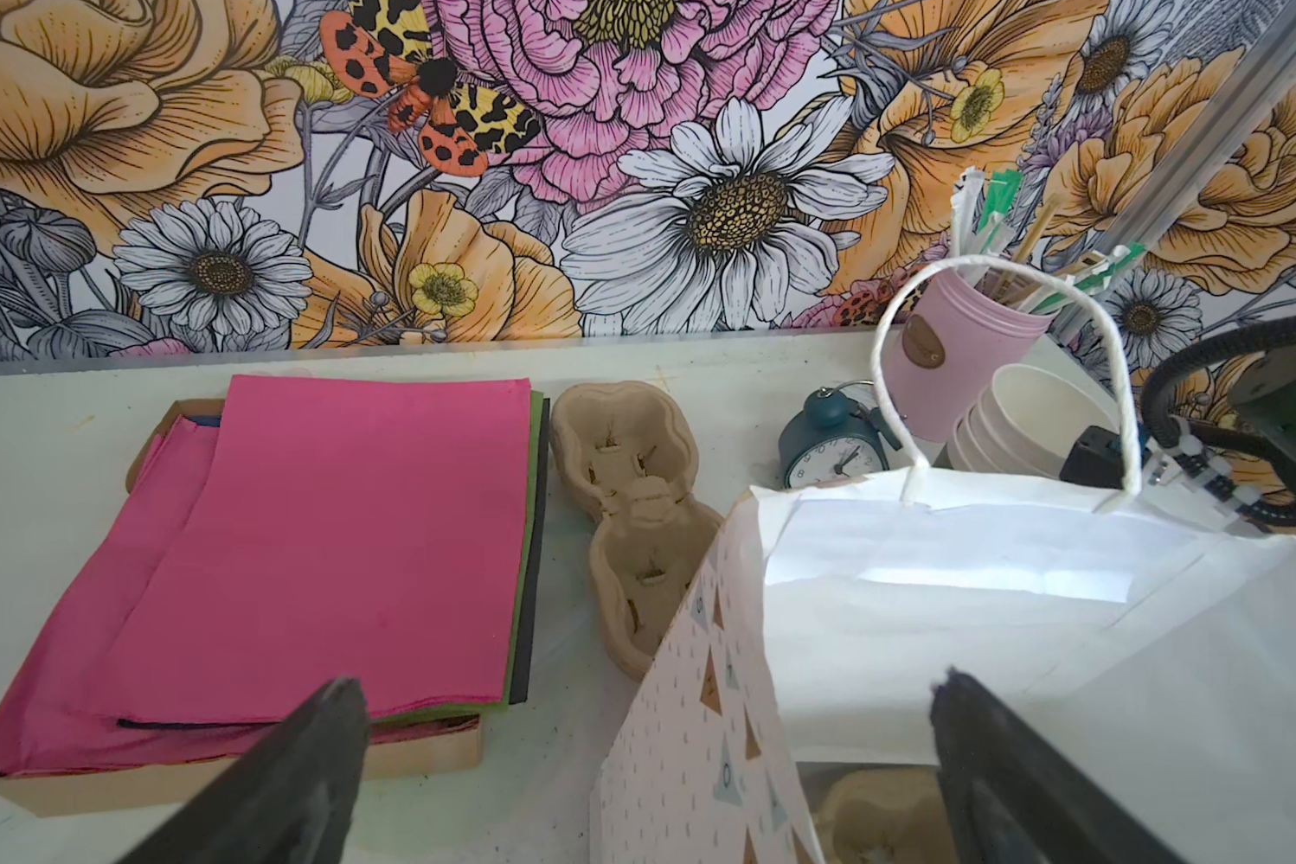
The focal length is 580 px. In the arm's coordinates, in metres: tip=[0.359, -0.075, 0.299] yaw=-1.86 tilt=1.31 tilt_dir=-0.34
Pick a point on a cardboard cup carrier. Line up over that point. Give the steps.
Cardboard cup carrier: pixel (877, 834)
Spot straight below the gripper: below the picture
Offset right in the picture ≈ 0.185 m
Offset up in the picture ≈ 0.049 m
Picture right, in the arm's axes = (cos(yaw), sin(yaw)) = (cos(-1.86), sin(-1.86)) = (-0.285, -0.958)
Picture up, in the arm's axes = (-sin(yaw), cos(yaw)) = (0.958, -0.285)
Move = offset right × picture right + offset up × picture up = 0.185 × (-0.285, -0.958) + 0.049 × (0.958, -0.285) = (-0.006, -0.191) m
Target = tip + move = (0.359, -0.075) + (-0.006, -0.191) = (0.353, -0.266) m
Distance to move = √((-0.006)² + (-0.191)²) = 0.191 m
Lined up before moving (within 0.02 m)? 0.191 ≥ 0.02, so no
